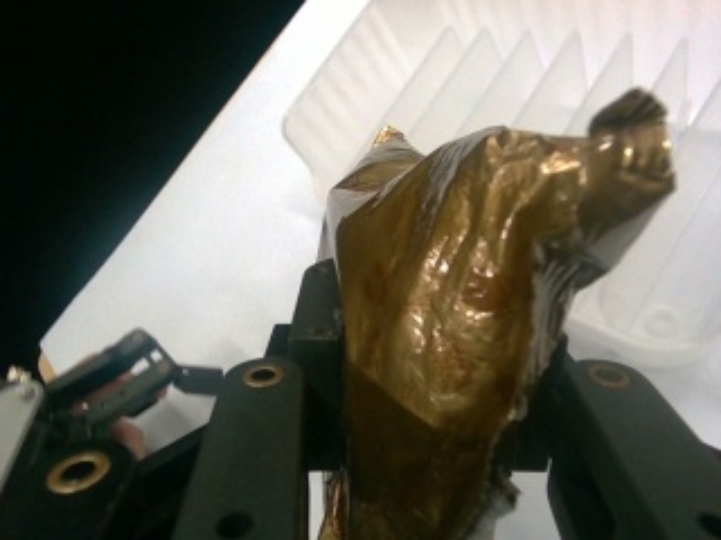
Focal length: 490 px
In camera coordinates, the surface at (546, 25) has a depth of 27.4 cm.
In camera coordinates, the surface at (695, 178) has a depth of 25.1 cm.
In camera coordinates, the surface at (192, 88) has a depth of 54.1 cm.
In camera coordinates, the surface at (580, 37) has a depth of 26.6 cm.
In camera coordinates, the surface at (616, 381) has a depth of 7.2 cm.
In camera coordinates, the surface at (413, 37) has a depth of 32.4 cm.
